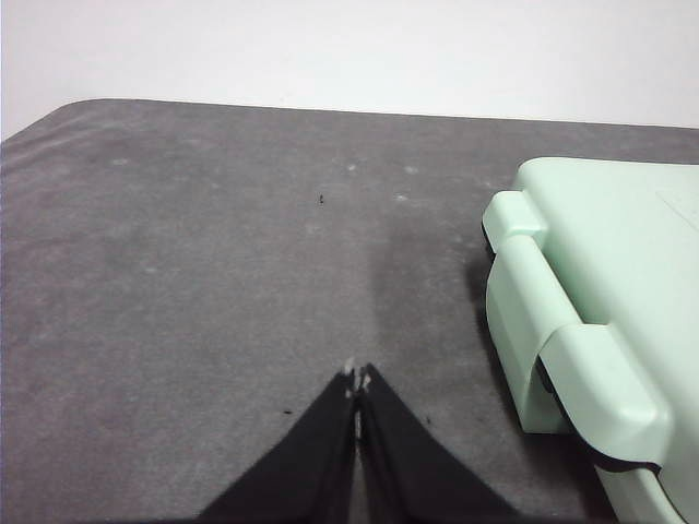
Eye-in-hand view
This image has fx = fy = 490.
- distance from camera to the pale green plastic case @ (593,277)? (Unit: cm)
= 22.3
